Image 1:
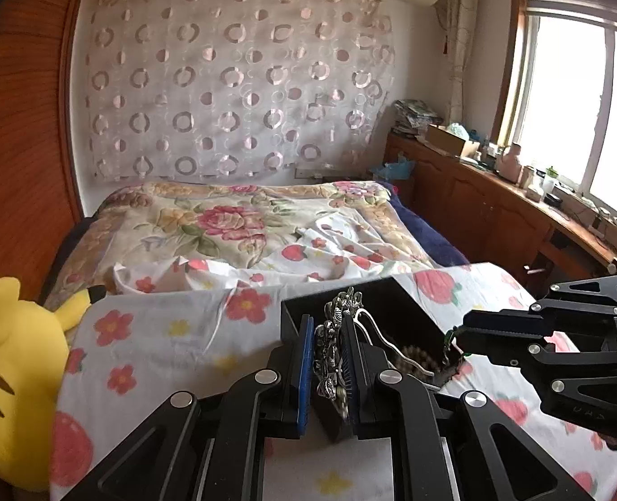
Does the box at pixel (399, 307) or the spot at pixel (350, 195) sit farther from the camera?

The spot at pixel (350, 195) is further.

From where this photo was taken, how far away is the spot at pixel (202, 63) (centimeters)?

Approximately 139.4cm.

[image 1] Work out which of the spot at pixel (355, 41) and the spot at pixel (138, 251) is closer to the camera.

Looks like the spot at pixel (138, 251).

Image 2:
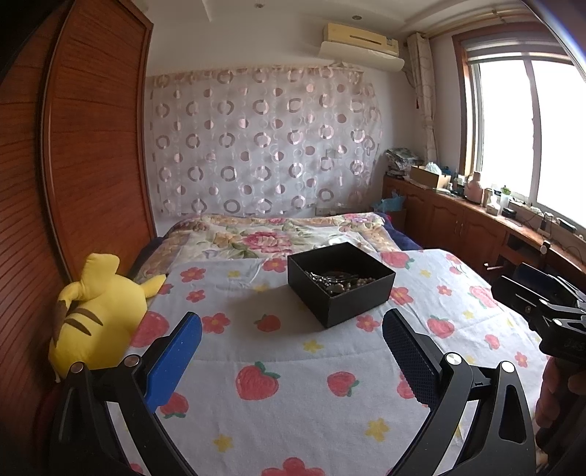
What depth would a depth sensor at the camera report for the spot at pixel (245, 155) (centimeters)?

I'd say 189.6cm.

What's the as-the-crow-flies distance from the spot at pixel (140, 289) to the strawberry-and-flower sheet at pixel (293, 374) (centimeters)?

Around 57.0cm.

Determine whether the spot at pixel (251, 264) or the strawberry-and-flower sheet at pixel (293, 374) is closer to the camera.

Looks like the strawberry-and-flower sheet at pixel (293, 374).

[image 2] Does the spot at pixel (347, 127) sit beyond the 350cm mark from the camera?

No

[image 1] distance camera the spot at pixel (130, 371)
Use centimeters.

It's 21.2cm away.

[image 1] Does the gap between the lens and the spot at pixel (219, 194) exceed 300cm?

No

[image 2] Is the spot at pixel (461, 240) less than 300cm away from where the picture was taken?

Yes

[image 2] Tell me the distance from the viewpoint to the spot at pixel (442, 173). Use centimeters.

The camera is 155.4cm from the spot at pixel (442, 173).

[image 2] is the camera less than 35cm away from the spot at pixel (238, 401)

Yes

